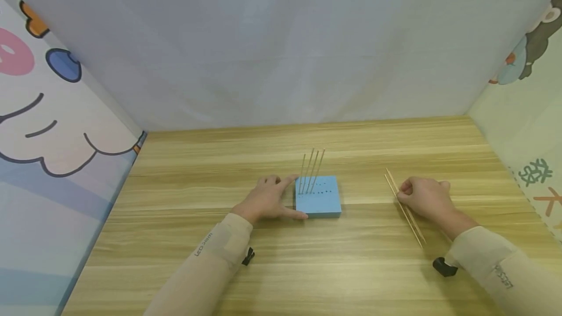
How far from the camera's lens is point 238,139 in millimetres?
678

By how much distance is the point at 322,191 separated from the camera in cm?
51.4

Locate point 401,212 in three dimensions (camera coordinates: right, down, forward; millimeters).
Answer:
(268, 135, 513)

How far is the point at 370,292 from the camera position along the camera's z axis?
1.388ft

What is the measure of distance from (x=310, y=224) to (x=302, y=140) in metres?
0.269

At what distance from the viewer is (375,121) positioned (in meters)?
0.667

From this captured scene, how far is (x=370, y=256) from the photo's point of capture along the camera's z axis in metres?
0.459

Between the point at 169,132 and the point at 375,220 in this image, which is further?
the point at 169,132

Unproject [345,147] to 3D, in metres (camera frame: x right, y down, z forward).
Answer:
(0.170, -0.036, 0.628)

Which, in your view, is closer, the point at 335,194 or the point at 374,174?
the point at 335,194

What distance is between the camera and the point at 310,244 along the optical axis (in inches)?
19.27

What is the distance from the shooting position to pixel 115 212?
22.28 inches

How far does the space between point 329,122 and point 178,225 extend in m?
0.518

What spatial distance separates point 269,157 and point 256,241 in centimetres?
25.0

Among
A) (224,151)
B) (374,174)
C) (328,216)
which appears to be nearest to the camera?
(328,216)

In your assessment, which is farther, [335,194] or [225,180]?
[225,180]

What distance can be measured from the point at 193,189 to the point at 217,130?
0.224 metres

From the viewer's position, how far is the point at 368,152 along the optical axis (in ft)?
2.012

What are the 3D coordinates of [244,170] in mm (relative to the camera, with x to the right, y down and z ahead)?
(-112, 37, 621)

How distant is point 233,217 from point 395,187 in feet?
1.292

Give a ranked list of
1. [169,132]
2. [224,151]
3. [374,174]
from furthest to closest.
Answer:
1. [169,132]
2. [224,151]
3. [374,174]

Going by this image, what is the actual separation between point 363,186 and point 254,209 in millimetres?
289

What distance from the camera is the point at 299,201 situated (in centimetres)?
50.8
